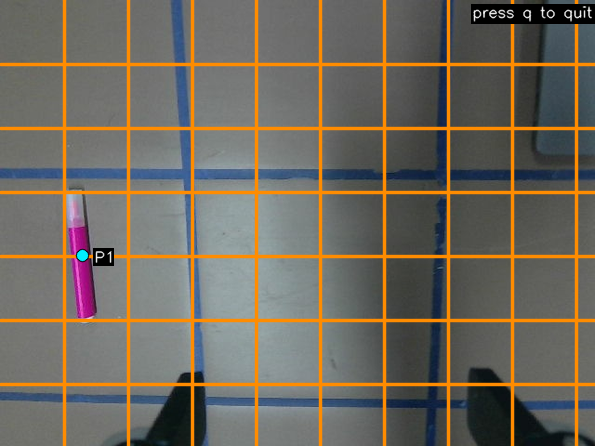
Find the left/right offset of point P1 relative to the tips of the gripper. Best guess: 23 cm left.
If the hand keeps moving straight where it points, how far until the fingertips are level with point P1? About 26 cm, forward only.
